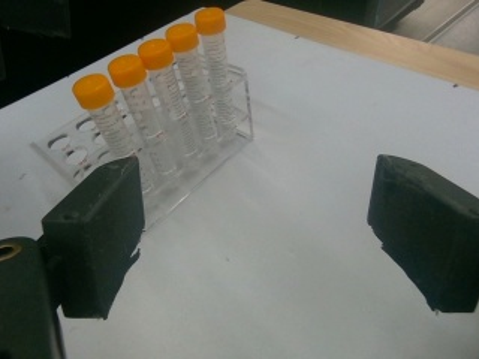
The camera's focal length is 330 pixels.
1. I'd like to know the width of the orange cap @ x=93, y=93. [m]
0.019 meters
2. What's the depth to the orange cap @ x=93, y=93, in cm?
17.8 centimeters
